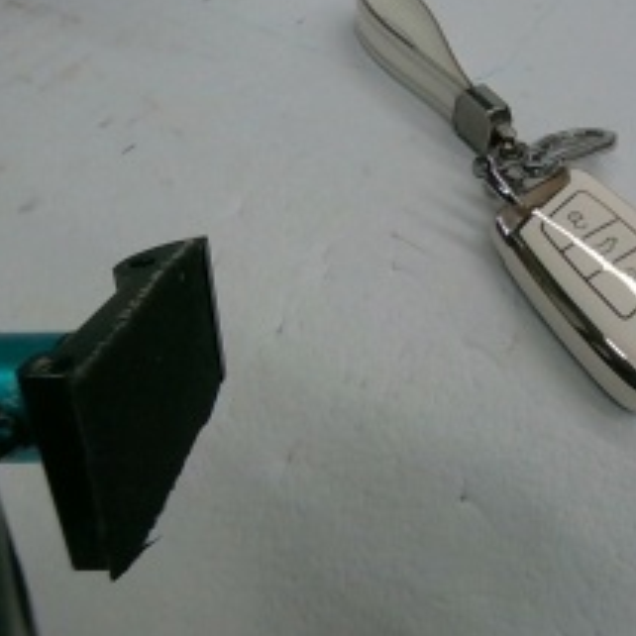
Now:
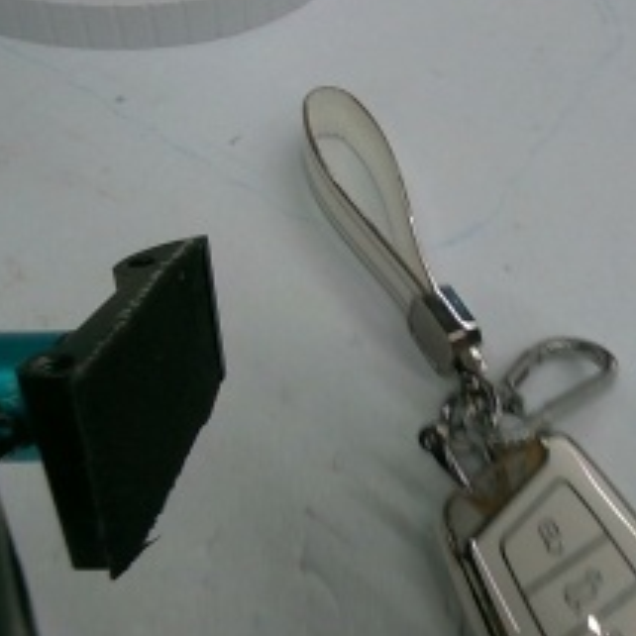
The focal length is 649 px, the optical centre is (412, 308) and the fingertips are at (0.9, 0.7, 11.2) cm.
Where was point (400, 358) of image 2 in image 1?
[447, 146]
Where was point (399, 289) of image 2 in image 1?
[444, 99]
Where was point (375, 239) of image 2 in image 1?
[423, 61]
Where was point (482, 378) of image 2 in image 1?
[516, 142]
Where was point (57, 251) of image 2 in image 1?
[178, 91]
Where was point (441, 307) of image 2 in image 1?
[479, 96]
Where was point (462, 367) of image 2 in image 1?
[498, 137]
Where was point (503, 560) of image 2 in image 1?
[545, 235]
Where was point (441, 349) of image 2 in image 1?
[481, 125]
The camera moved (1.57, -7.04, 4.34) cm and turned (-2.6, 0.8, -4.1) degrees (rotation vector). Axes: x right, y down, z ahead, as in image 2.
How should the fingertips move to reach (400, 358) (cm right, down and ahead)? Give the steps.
In image 1: (447, 146)
Lens distortion: small
Without the rotation = (447, 146) rotated by (2.6, -0.8, 4.1) degrees = (451, 117)
Disparity in y = 117 − 358 = -241 px
Pixels from centre = 117 − 308 = -191 px
Depth = (focal length × move down − pixels from centre × move ahead) ÷ disparity = (649 × (-7.04) − (-191) × 4.34) ÷ (-241) = (-4568.96 − (-828.94)) ÷ (-241) = -3740.02 ÷ (-241) = 15.5 cm
Right of the camera = (x − centre x) × depth ÷ focal length = (400 − 412) × 15.5 ÷ 649 = -0.3 cm
Down from the camera = (y − centre y) × depth ÷ focal length = (358 − 308) × 15.5 ÷ 649 = 1.2 cm
Offset = (right, down, depth) − fingertips = (-0.3, 1.2, 15.5) − (0.9, 0.7, 11.2) = (-1.2, 0.5, 4.3) cm
If I closed now, would that point be between the fingertips? no
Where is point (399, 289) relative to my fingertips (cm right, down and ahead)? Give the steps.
In image 1: (444, 99)
Lens distortion: small
Without the rotation = (444, 99) rotated by (2.6, -0.8, 4.1) degrees = (452, 69)
Disparity in y = 69 − 289 = -220 px
Pixels from centre = 69 − 308 = -239 px
Depth = (focal length × move down − pixels from centre × move ahead) ÷ disparity = (649 × (-7.04) − (-239) × 4.34) ÷ (-220) = (-4568.96 − (-1037.26)) ÷ (-220) = -3531.7 ÷ (-220) = 16.1 cm
Right of the camera = (x − centre x) × depth ÷ focal length = (399 − 412) × 16.1 ÷ 649 = -0.3 cm
Down from the camera = (y − centre y) × depth ÷ focal length = (289 − 308) × 16.1 ÷ 649 = -0.5 cm
Offset = (right, down, depth) − fingertips = (-0.3, -0.5, 16.1) − (0.9, 0.7, 11.2) = (-1.2, -1.2, 4.9) cm
If I closed now, would that point be between the fingertips? no
